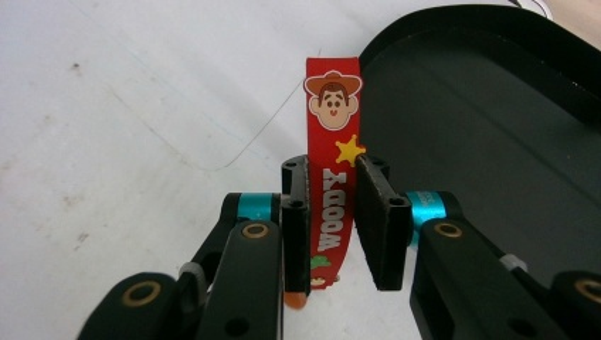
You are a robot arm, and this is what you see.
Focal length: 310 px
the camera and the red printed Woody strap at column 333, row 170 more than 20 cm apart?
No
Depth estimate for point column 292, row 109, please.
23.2 cm
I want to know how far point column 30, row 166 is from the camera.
25.6 cm
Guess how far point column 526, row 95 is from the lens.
21.0 cm
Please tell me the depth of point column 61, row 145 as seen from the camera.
25.5 cm
